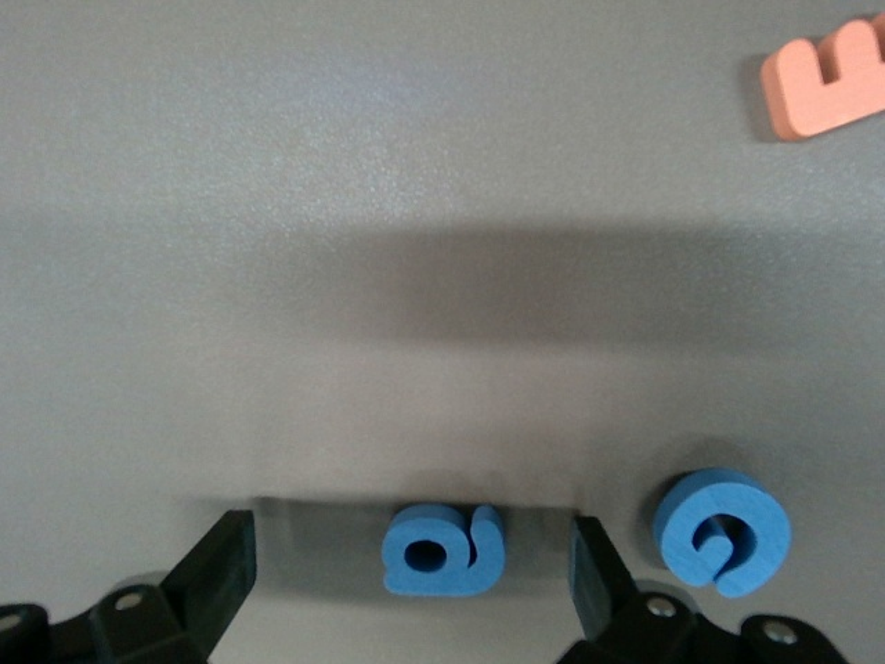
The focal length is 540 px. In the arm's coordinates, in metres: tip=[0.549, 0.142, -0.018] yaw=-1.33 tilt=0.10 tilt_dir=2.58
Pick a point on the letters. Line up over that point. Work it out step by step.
Letters: pixel (444, 551)
Spot straight below the gripper: (413, 540)
Gap right in the image ~ 0.010 m
Gap up in the image ~ 0.005 m (measured in the arm's xy plane; from this camera angle, the point appears below the landing spot)
Image right, in the arm's axes = (cos(yaw), sin(yaw)) = (cos(-1.33), sin(-1.33)) = (0.238, -0.971)
Image up, in the arm's axes = (-sin(yaw), cos(yaw)) = (0.971, 0.238)
Move = gap right * image right + gap up * image up = 0.010 * (0.238, -0.971) + 0.005 * (0.971, 0.238) = (0.007, -0.009) m
Goal = tip + move = (0.549, 0.142) + (0.007, -0.009) = (0.556, 0.133) m
Length of the move = sqrt(0.007**2 + (-0.009)**2) = 0.011 m
Lined up to begin with (within 0.02 m)? 0.011 < 0.02, so yes
